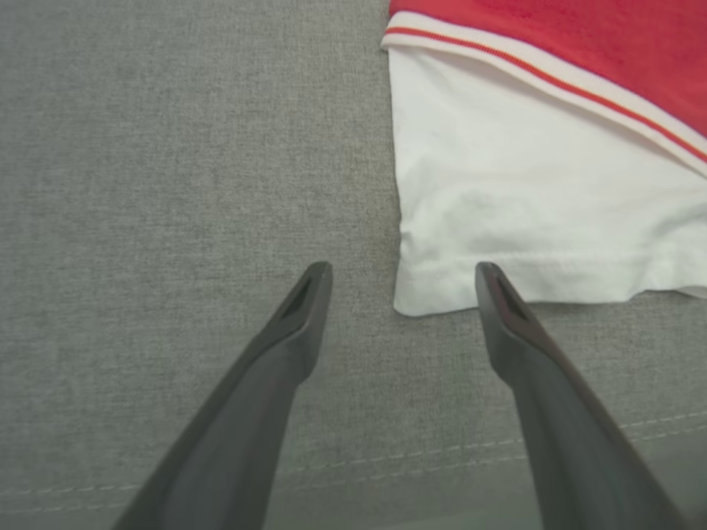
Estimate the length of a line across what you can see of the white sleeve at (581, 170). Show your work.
Real size ≈ 11.7 cm
Opposite edges: (395, 177), (688, 167)
Size in the image = √((688 − 395)² + (177 − 167)²) = 293 px
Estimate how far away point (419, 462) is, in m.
0.124
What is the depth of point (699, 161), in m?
0.138
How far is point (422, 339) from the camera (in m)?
0.123
